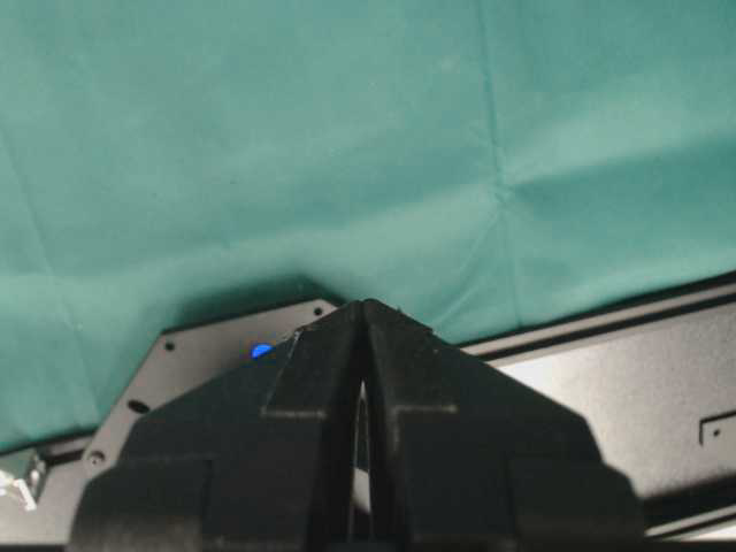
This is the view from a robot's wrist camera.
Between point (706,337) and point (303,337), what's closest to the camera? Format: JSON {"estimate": "point (303,337)"}
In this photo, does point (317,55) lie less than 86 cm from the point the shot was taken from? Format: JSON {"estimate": true}
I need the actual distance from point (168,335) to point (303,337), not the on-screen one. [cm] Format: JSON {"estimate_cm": 28.1}
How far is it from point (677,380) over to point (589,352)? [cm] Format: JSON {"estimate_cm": 6.1}
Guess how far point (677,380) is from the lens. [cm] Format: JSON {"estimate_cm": 43.9}
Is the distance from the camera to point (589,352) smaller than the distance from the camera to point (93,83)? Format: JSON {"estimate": false}
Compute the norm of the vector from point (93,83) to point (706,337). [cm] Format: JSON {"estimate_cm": 35.9}
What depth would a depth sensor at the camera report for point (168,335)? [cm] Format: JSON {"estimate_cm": 36.3}
